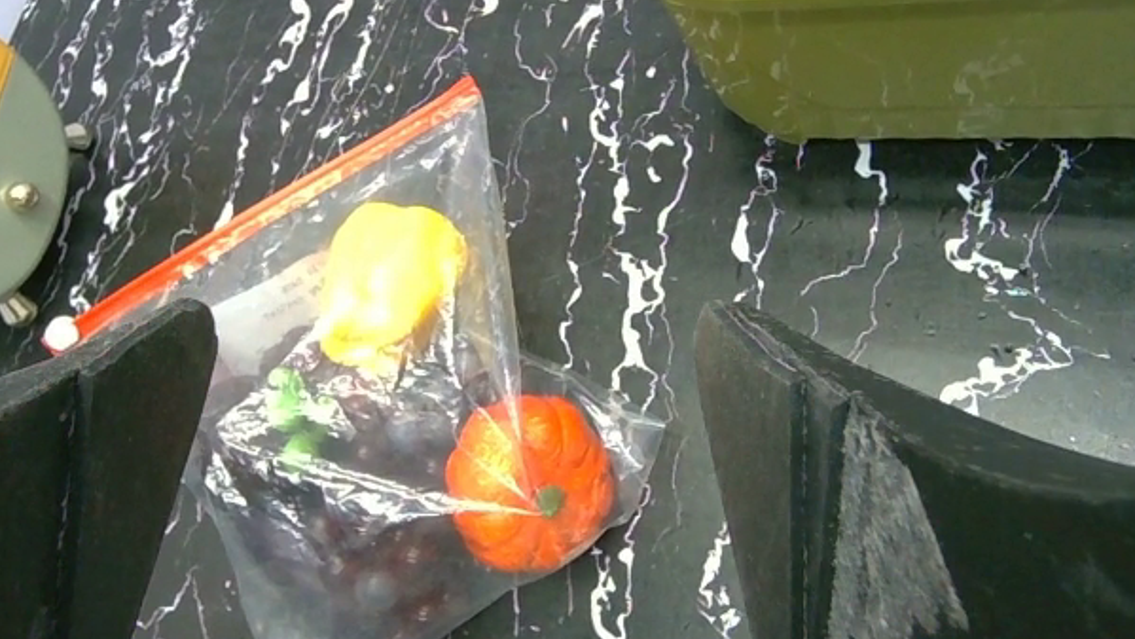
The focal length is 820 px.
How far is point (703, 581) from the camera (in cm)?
37.2
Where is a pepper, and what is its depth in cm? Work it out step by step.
Location: (398, 249)
Edges: (360, 368), (413, 208)
Size in the image = √((413 - 360)² + (368 - 208)²) = 169 px
Physical size ≈ 8.4 cm
Depth = focal length × physical size / size in the image = 820 × 8.4 / 169 = 40.8 cm
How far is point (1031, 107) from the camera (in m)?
0.333
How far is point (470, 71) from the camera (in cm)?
55.2
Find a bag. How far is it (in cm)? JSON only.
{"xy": [415, 469], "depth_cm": 37.5}
